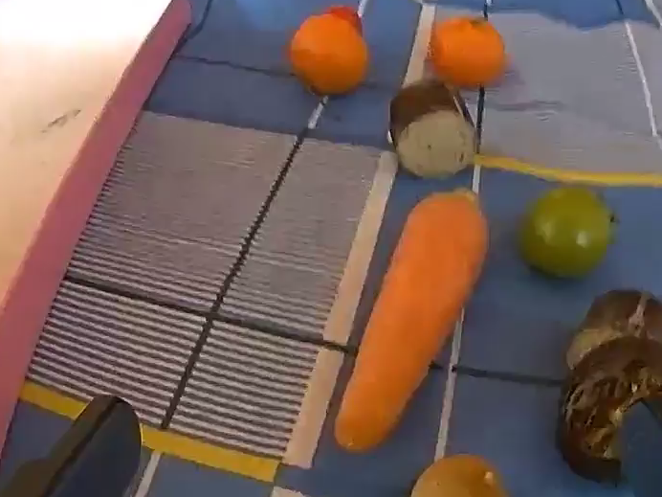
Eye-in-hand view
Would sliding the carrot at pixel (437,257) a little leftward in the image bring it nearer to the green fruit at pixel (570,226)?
no
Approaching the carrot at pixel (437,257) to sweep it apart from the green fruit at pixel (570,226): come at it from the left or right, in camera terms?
right
